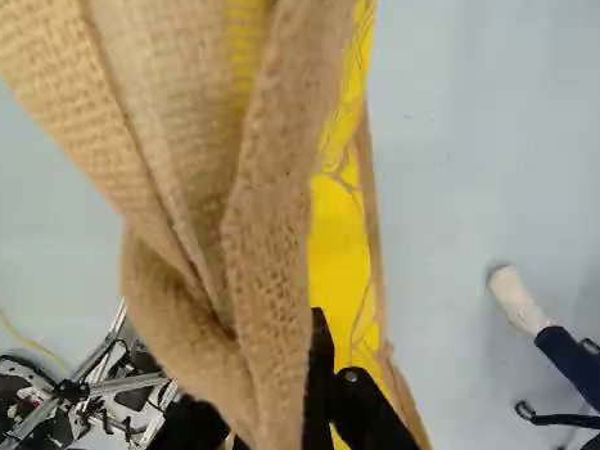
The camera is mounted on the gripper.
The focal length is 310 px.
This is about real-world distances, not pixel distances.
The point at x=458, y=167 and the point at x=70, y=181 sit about 144.1 cm from each other.
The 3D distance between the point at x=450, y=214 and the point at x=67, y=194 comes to 146.4 cm.
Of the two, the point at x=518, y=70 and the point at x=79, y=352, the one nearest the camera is the point at x=518, y=70.
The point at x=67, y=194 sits 116.3 cm from the camera.
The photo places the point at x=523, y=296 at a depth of 115.8 cm.
